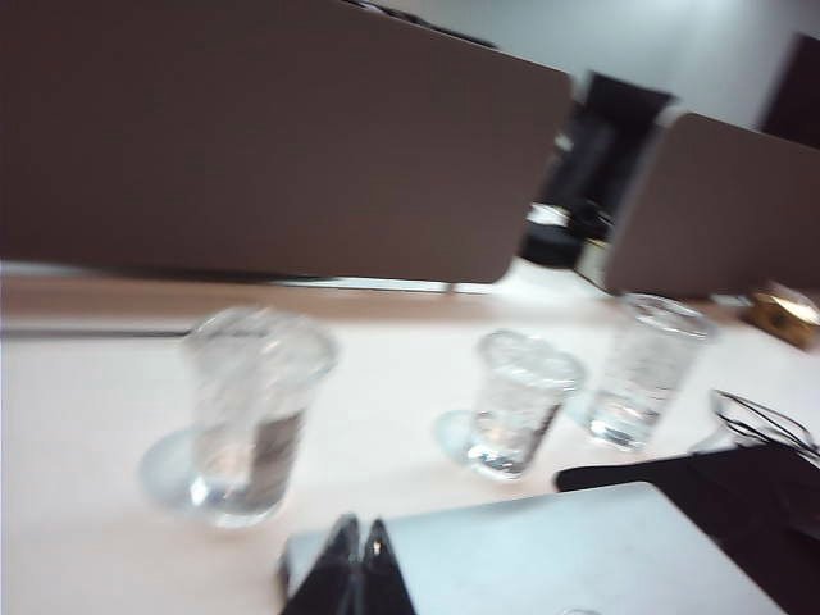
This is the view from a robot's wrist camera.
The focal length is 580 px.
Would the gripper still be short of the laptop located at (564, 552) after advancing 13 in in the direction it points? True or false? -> False
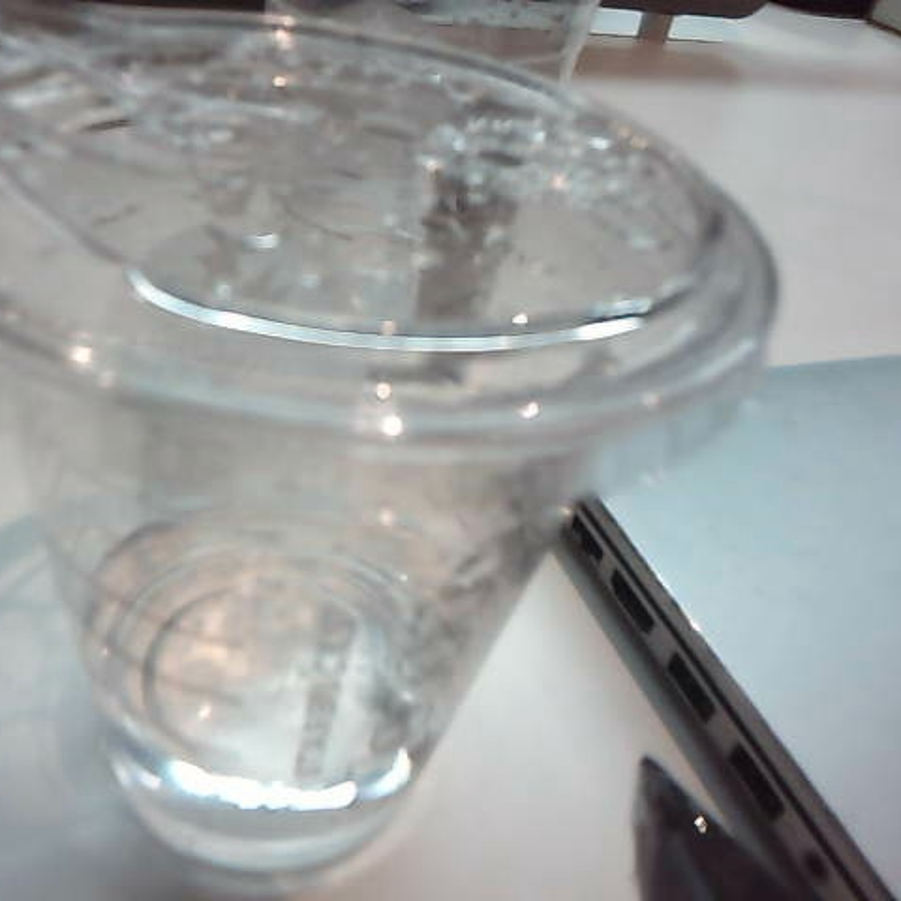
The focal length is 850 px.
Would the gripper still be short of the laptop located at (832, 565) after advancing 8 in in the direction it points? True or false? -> False
